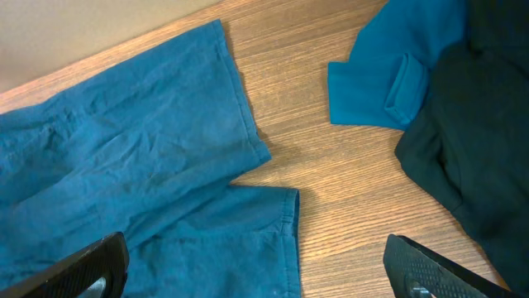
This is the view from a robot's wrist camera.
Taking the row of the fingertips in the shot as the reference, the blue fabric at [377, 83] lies above it.
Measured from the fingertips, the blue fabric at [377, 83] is 0.270 metres away.
